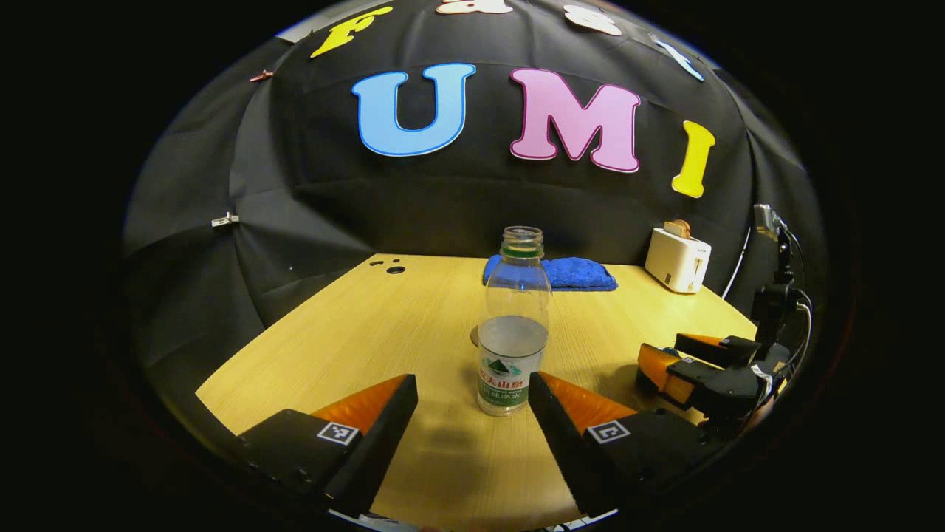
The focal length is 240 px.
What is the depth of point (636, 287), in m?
0.53
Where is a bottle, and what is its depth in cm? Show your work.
Pixel: (513, 324)
Opposite edges: (481, 319), (548, 323)
Apparent size = sqrt((548 - 481)**2 + (323 - 319)**2) = 67 px
True size ~ 5.2 cm
Depth = focal length * true size / apparent size = 240 * 5.2 / 67 = 18.6 cm
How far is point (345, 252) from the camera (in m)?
0.70
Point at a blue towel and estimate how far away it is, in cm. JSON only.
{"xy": [576, 274], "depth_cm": 56.0}
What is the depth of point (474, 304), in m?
0.47
